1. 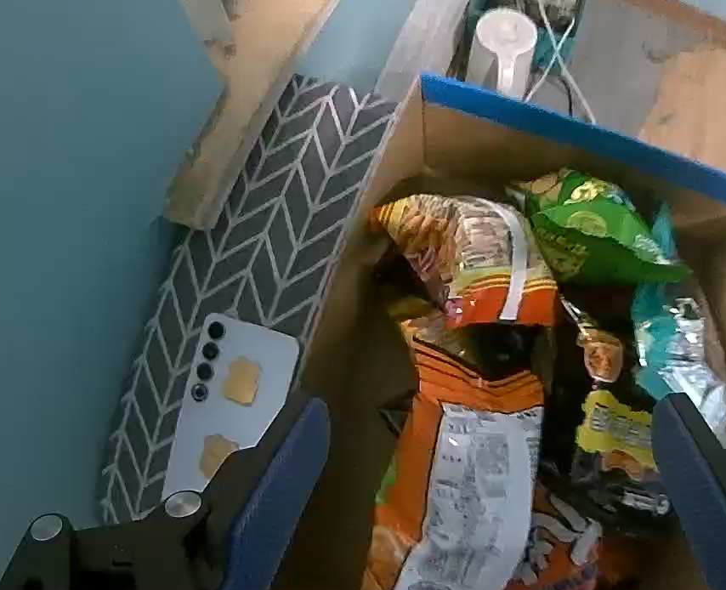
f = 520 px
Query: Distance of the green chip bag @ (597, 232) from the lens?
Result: Roughly 22.9 cm.
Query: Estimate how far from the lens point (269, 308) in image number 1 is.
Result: Looks like 35.6 cm.
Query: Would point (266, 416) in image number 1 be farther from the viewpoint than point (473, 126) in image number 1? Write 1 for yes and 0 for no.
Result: 1
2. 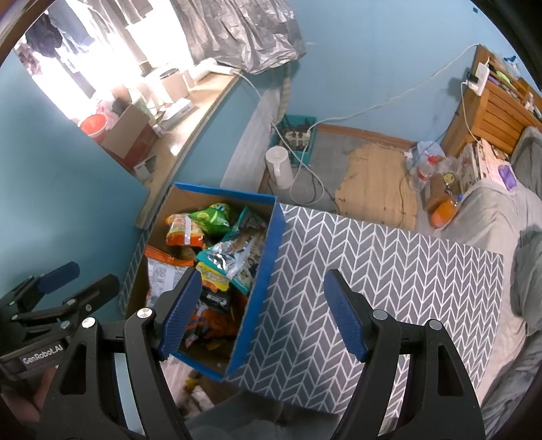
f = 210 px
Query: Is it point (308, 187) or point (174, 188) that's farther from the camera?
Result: Point (308, 187) is farther.
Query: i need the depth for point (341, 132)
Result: Looks like 131.7 cm.
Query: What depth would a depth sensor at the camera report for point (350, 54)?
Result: I'd say 77.7 cm.
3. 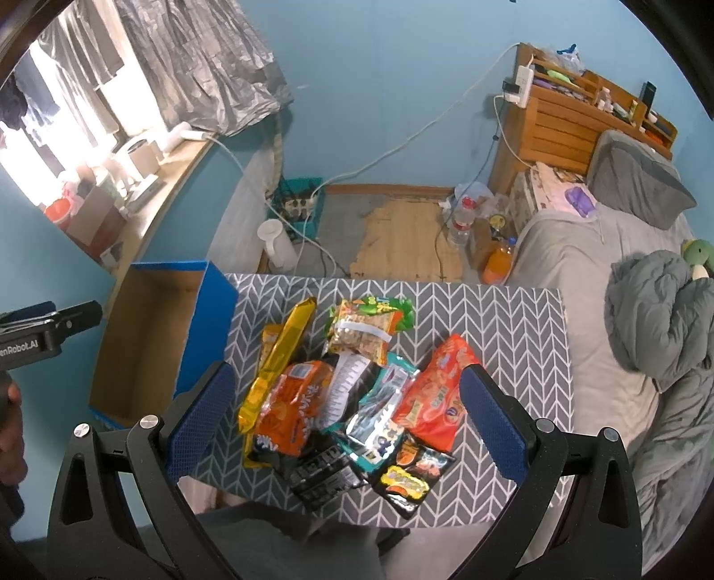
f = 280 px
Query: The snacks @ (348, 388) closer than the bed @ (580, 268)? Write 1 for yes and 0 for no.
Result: 1
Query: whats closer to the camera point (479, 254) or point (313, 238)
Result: It looks like point (479, 254) is nearer.
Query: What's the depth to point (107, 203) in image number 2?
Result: Around 39.2 cm.
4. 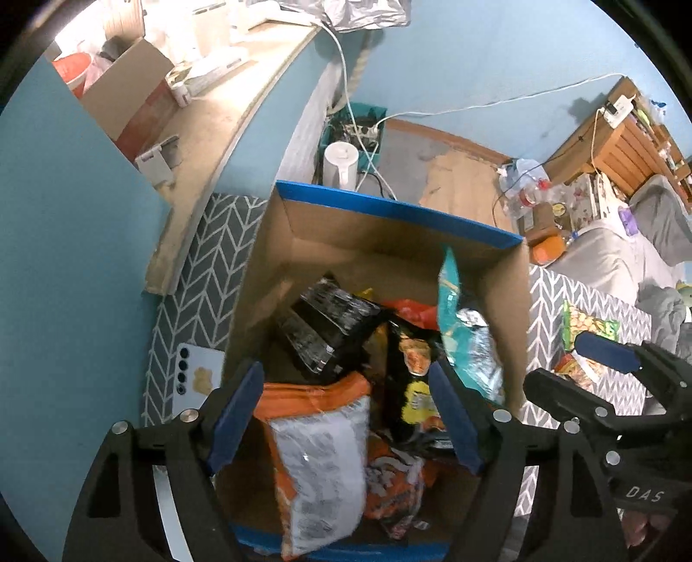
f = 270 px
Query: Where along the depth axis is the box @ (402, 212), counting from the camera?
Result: Approximately 20.4 cm.
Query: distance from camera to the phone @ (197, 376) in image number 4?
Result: Depth: 25.6 cm.
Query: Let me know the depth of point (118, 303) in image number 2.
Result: Its depth is about 44.2 cm.
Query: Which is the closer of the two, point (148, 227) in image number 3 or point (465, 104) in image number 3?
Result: That would be point (148, 227) in image number 3.
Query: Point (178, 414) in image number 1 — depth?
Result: It's roughly 35.0 cm from the lens.
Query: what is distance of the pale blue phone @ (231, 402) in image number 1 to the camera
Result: I'd estimate 34.2 cm.
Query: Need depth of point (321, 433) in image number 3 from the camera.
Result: 32.8 cm.
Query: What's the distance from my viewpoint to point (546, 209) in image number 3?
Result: Looks like 80.6 cm.
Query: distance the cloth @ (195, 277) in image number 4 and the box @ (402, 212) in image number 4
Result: Somewhere around 24.5 cm.
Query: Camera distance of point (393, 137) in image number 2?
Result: About 115.8 cm.
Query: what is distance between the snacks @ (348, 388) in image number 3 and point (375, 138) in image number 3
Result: The distance is about 122.1 cm.
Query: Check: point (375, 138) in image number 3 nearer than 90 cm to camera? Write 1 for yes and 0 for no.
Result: 0
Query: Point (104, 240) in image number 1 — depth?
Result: That's 29.9 cm.
